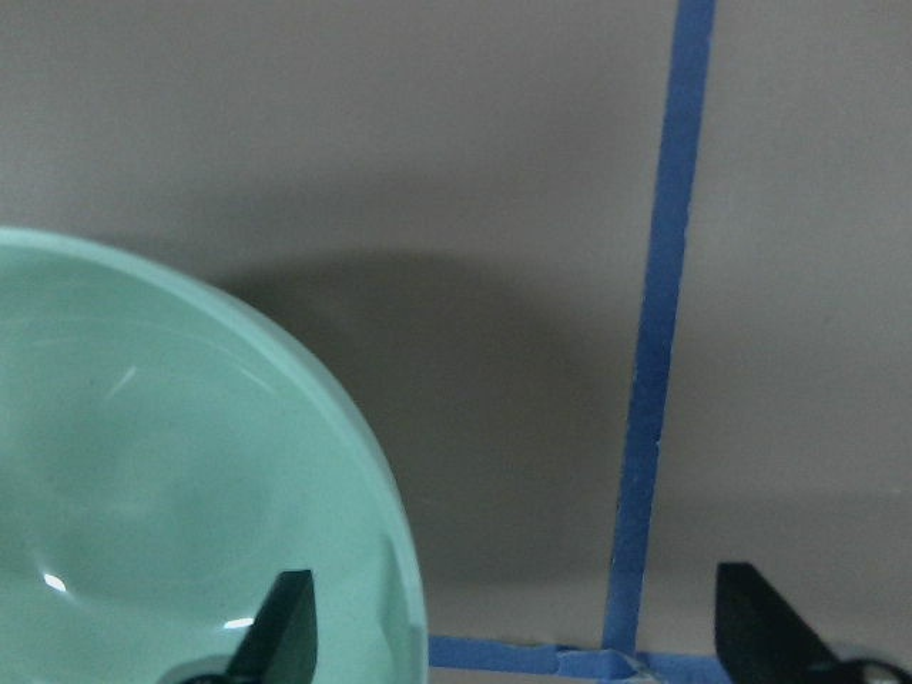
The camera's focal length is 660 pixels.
- Along the tool's pointing axis, how far past the tip is the green bowl at column 188, row 459? Measure in cm. Tell me briefly.
- Roughly 2.4 cm.
- What left-right shift would put the TCP in line with the green bowl at column 188, row 459? Measure in cm. Tell me briefly.
- Maybe 8.7 cm to the left.
